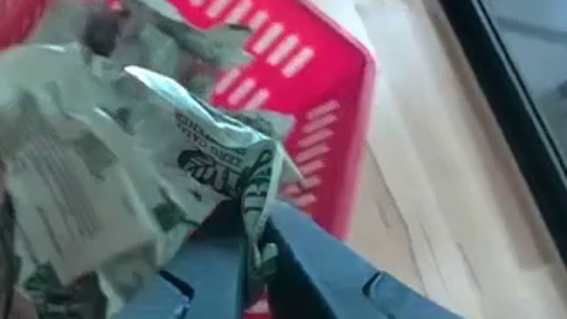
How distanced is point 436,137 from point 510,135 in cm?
7.2

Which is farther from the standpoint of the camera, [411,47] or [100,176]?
[411,47]

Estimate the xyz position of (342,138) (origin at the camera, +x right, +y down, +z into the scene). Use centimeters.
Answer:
(1.8, -0.7, 18.1)

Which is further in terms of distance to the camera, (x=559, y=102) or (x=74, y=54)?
(x=559, y=102)

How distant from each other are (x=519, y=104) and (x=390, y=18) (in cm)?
9.7

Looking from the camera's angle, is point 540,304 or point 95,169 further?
point 540,304

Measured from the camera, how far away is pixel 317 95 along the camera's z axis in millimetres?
208

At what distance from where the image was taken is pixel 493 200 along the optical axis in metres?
0.323

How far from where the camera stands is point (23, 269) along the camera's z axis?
0.420ft

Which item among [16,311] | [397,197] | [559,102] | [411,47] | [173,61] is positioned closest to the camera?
[16,311]

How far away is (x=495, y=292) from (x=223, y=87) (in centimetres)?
17.1

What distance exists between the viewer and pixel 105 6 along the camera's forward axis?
0.608 feet

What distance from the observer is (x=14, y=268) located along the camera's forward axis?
0.425 feet

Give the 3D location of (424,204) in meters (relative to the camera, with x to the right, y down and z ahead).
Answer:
(0.067, 0.021, 0.284)

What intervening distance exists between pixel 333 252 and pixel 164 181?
7.0 cm

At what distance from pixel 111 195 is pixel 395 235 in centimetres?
15.7

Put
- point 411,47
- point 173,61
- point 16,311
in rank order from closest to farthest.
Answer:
point 16,311, point 173,61, point 411,47

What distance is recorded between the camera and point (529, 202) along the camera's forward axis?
0.348 m

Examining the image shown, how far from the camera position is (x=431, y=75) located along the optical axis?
0.344 m

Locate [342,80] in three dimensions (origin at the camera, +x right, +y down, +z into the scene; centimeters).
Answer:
(2.0, -2.8, 20.2)

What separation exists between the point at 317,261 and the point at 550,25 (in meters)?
3.228

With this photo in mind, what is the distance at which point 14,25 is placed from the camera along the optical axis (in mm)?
145

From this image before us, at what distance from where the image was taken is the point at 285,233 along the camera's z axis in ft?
0.295
